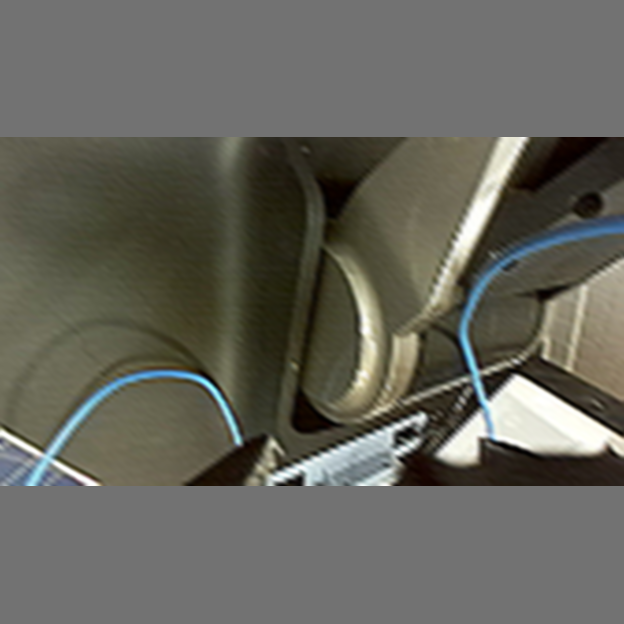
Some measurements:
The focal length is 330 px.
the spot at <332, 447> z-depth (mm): 321
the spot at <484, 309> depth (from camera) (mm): 188
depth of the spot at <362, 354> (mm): 169
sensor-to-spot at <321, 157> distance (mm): 240
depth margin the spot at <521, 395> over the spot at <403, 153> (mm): 639
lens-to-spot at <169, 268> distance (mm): 180
